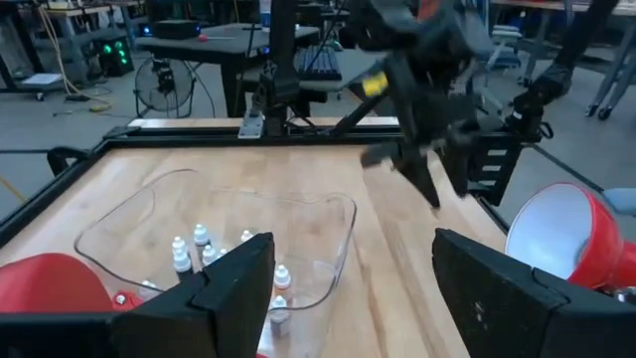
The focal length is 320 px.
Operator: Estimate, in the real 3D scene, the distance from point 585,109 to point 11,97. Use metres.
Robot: I get 6.134 metres.
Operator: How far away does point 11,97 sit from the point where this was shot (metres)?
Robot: Point 11,97 sits about 3.454 metres away.
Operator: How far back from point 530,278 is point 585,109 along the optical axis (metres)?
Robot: My estimate is 3.265 metres.
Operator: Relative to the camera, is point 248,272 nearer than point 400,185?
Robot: Yes
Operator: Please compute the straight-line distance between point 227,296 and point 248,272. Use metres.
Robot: The distance is about 0.013 metres.
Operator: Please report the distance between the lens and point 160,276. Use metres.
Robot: Close to 0.398 metres.
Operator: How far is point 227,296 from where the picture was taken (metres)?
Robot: About 0.067 metres.
